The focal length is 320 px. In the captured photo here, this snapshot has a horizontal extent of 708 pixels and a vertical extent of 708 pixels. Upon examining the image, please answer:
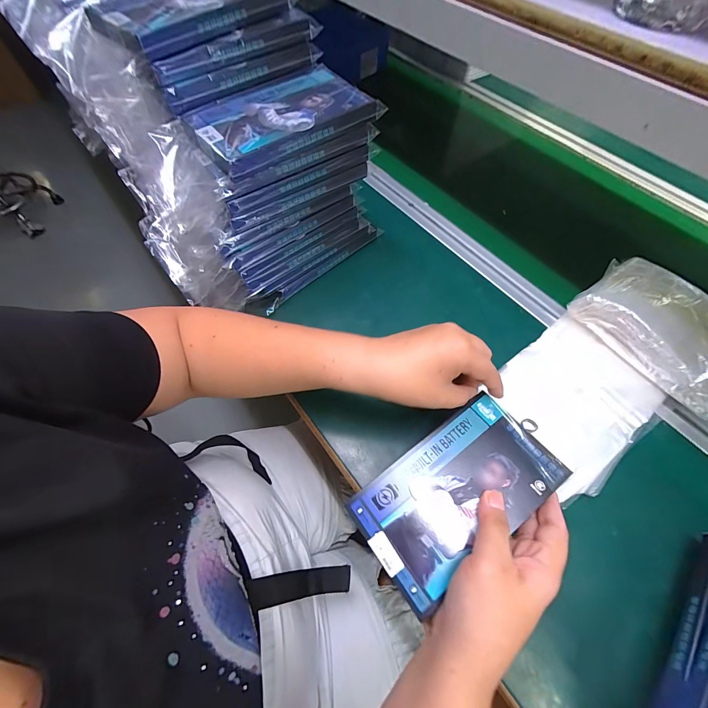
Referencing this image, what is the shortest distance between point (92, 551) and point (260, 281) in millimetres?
281

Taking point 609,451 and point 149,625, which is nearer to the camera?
point 149,625

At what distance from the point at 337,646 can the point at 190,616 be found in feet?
0.84

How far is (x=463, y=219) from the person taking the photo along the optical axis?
1.692 feet

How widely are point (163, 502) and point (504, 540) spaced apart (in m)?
0.23

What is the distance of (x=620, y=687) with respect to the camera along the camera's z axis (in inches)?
9.86

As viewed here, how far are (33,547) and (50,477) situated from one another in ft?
0.10

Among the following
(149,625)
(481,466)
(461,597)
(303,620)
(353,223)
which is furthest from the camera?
(353,223)

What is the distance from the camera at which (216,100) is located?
12.46 inches

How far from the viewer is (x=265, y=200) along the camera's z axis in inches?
12.45

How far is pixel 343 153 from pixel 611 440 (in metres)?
0.40

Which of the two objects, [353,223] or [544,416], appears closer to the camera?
[544,416]

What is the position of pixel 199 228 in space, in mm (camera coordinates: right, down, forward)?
(-157, -128, 326)

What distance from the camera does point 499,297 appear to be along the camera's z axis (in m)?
0.42

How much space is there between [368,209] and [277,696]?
0.50 meters

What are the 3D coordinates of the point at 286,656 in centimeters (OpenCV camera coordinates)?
(-5.9, 26.7, 28.3)

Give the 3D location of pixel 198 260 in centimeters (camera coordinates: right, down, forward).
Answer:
(-15.8, -9.4, 32.5)

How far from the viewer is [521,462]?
0.27 m

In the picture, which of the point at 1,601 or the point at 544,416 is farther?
the point at 544,416

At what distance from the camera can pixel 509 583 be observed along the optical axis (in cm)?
20.6

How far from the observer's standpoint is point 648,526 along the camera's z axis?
0.30m

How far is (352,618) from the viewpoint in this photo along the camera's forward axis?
370 millimetres

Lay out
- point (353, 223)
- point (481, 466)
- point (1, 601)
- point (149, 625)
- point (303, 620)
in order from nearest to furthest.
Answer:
point (1, 601)
point (149, 625)
point (481, 466)
point (303, 620)
point (353, 223)
